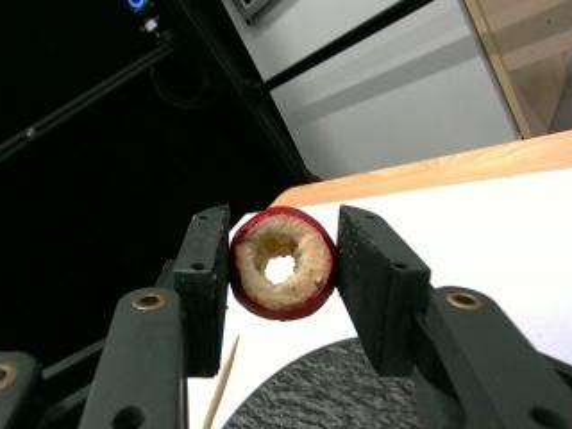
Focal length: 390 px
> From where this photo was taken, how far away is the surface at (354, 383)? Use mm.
roughly 247 millimetres
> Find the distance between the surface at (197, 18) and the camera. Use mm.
roughly 1444 millimetres
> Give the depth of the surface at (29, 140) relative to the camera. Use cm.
roughly 113.4 centimetres
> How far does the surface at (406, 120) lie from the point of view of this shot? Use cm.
roughly 169.6 centimetres
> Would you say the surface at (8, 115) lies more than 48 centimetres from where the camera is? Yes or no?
yes
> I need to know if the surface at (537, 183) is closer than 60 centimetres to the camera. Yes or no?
yes
